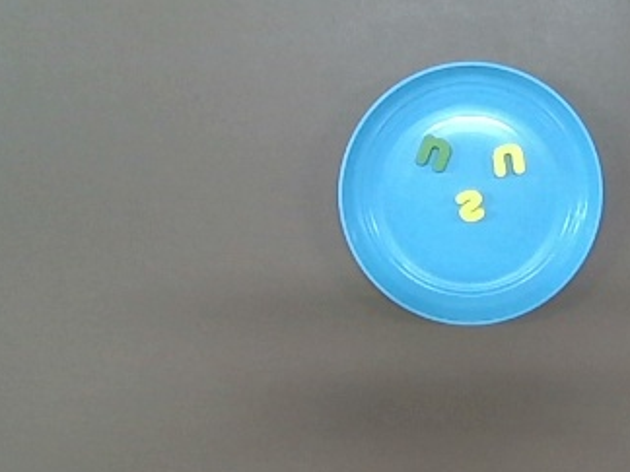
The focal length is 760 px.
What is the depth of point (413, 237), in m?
0.589
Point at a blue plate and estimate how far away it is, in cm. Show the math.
Location: (469, 185)
Edge pixels: (339, 193), (601, 193)
Size in pixels = 601 − 339 = 262 px
Physical size ≈ 19.6 cm
Distance from the camera = focal length × physical size ÷ size in pixels = 760 × 19.6 ÷ 262 = 56.9 cm
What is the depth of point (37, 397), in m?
0.637
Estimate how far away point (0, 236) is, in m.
0.610
